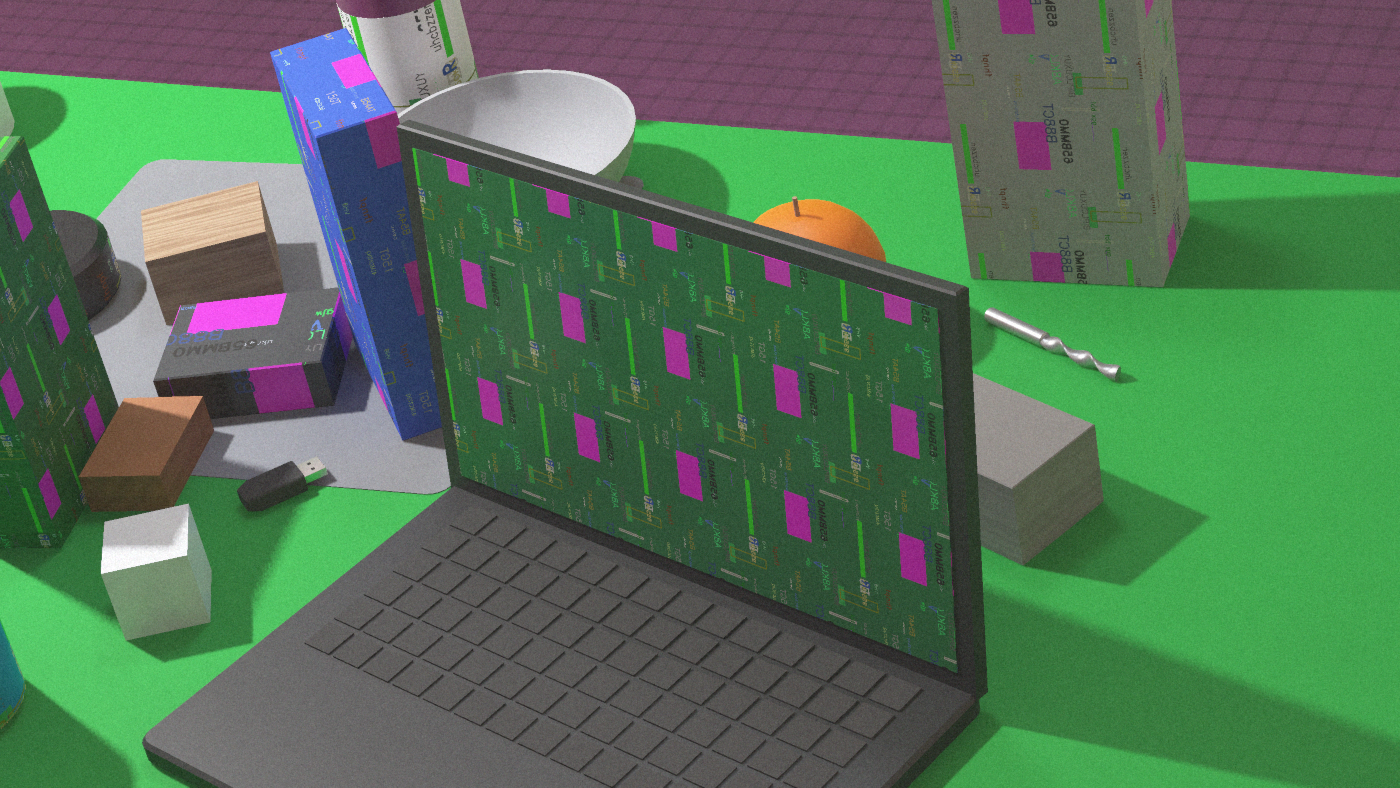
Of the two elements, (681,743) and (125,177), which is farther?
(125,177)

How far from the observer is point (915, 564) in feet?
3.891

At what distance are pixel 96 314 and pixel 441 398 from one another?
314mm

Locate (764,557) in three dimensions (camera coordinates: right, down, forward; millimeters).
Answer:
(28, 70, 1248)

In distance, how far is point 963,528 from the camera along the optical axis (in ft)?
3.801

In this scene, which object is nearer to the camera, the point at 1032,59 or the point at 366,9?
the point at 1032,59

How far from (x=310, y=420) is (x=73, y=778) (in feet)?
0.856

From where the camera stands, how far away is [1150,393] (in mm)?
1366

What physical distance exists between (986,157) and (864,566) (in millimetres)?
294

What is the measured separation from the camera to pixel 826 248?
114.8cm

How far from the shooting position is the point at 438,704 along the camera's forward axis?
1250 mm

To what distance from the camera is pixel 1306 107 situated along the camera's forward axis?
3.096m

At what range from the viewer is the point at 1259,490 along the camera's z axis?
1293 millimetres

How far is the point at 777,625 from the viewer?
1256 millimetres

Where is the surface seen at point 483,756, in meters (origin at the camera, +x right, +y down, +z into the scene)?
(-0.091, 0.152, 1.219)

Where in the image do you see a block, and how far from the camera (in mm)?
(211,249), 1546 mm

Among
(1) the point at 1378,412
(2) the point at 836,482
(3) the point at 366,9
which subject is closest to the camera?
(2) the point at 836,482

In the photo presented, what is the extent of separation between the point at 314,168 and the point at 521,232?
17.6 centimetres
